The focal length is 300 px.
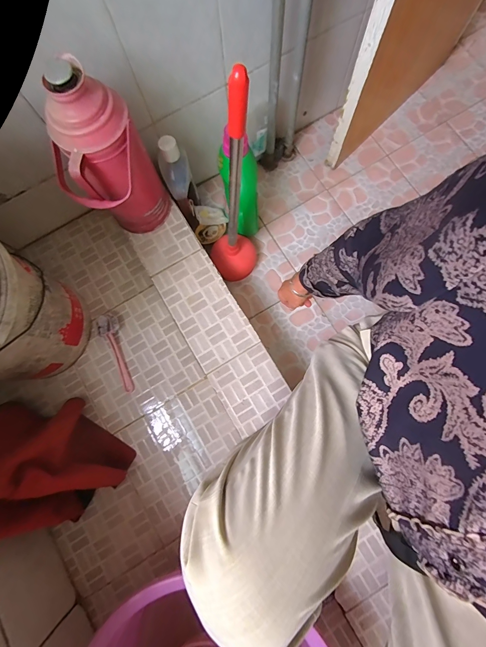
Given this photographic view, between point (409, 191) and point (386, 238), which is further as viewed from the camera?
point (409, 191)

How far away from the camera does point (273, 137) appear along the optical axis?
895mm

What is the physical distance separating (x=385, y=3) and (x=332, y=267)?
0.549 m

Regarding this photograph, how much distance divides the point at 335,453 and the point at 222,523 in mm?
134

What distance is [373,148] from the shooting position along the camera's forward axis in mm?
993

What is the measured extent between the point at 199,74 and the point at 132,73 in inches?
6.21

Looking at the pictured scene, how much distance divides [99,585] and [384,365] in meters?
0.837

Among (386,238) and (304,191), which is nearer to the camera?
(386,238)

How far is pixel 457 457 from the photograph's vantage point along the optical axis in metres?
0.213

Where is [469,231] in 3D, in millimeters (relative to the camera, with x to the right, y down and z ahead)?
(127, -52, 165)

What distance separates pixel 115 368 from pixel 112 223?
404mm

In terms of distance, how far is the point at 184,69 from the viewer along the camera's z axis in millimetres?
656

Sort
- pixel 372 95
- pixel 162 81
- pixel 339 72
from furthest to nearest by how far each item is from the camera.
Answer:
pixel 372 95
pixel 339 72
pixel 162 81

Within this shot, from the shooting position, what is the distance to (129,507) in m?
0.716

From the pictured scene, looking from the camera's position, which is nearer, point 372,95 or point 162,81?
point 162,81

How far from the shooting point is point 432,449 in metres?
0.237

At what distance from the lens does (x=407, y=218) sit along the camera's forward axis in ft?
0.893

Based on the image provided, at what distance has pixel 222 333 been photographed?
0.751 meters

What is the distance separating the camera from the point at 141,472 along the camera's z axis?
2.417 feet

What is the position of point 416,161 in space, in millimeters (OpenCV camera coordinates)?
(574, -536, 976)

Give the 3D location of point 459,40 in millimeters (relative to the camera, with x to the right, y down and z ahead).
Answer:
(735, -964, 1005)

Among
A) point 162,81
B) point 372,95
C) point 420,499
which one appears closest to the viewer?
point 420,499

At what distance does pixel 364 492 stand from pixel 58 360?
691 millimetres
